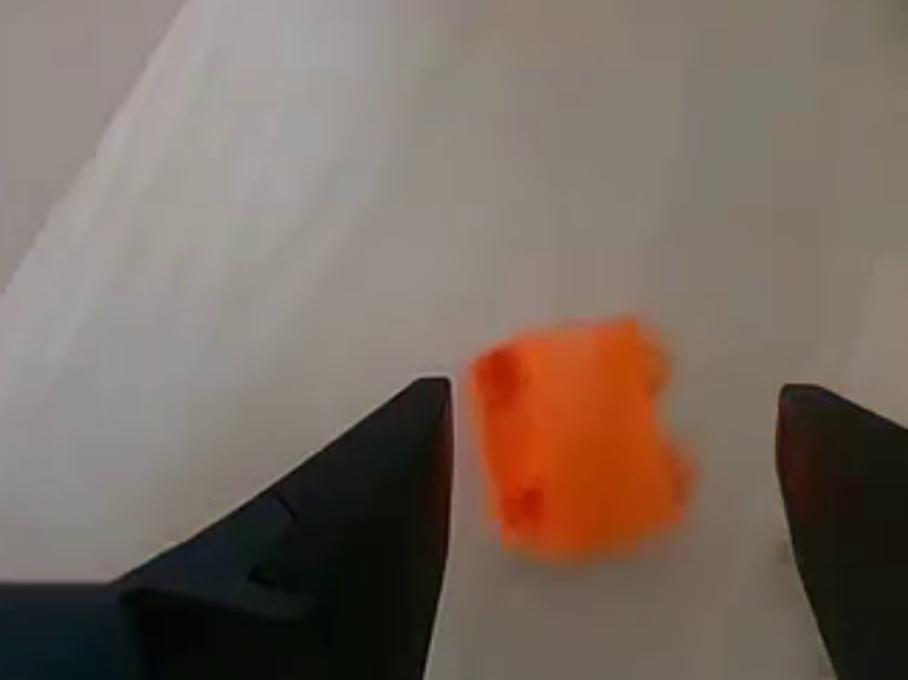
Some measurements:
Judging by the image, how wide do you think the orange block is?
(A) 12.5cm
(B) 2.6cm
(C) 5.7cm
(B) 2.6cm
